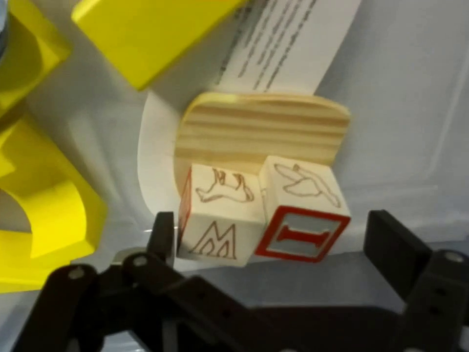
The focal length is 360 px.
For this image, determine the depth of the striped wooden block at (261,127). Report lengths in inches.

About 5.6 inches.

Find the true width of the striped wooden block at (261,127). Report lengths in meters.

About 0.029 meters.

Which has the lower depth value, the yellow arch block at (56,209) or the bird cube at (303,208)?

The bird cube.

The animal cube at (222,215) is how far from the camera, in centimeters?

About 13.3 centimeters.

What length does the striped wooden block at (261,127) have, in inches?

About 2.7 inches.

